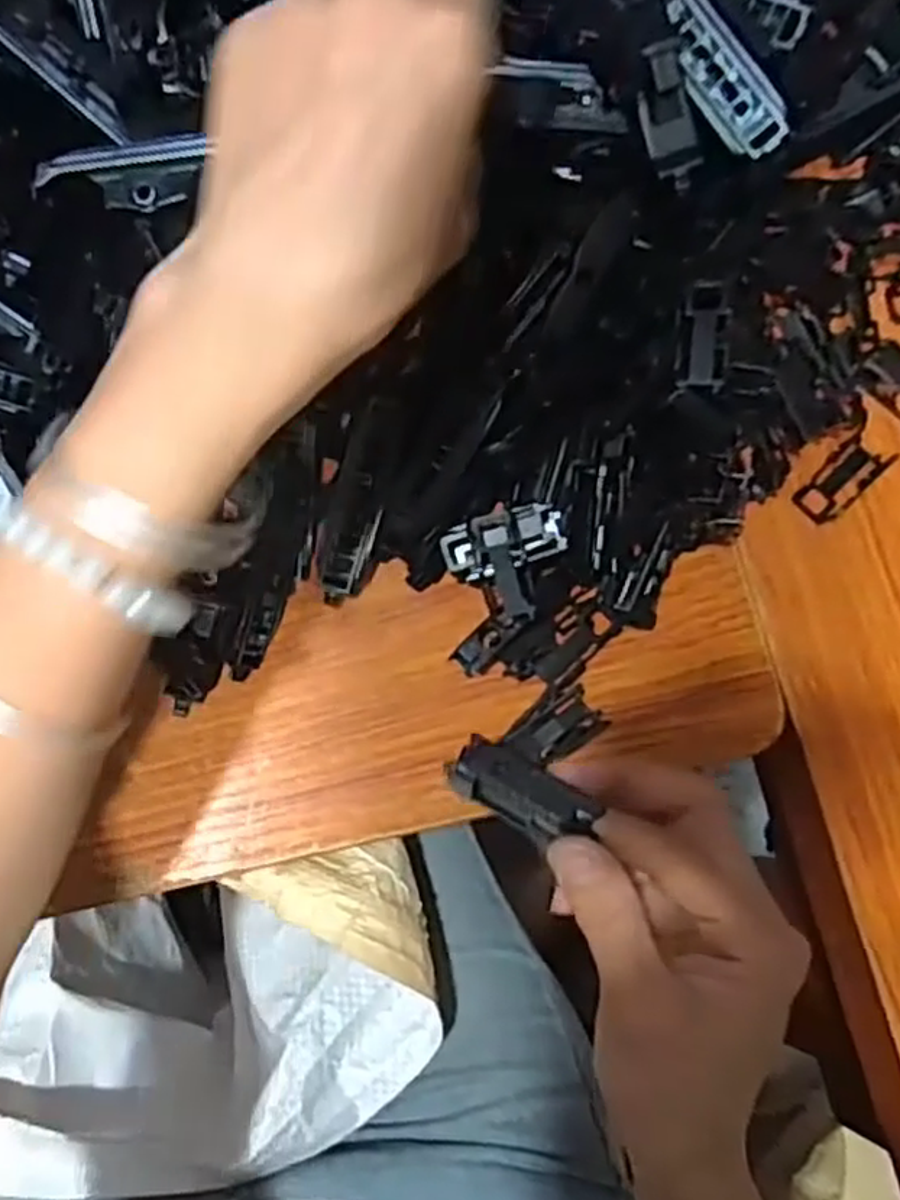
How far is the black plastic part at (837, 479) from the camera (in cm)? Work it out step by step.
Edges: (870, 448), (804, 516)
Actual span ≈ 3.8 cm
Span in the image = √((870 - 804)² + (516 - 448)²) = 95 px
Focal length ≈ 910 px
Distance = focal length · actual span / span in the image = 910 · 3.8 / 95 = 36.4 cm
